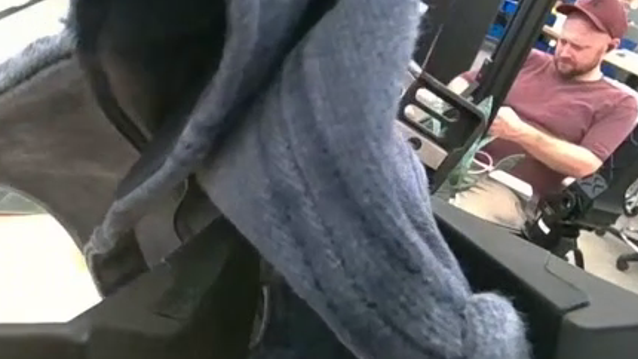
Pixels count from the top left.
Calculate the gripper-frame translation, excluding approach, that aligns the gripper with the hat located at (298, 80). Use a full sentence.
0.008 m to the left and 0.039 m up should do it.
